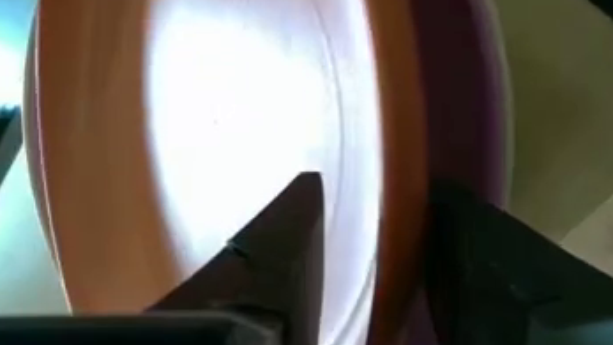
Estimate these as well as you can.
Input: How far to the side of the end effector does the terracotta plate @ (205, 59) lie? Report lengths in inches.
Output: My estimate is 1.8 inches left.
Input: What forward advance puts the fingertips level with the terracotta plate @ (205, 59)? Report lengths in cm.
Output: I'd say 8.4 centimeters.
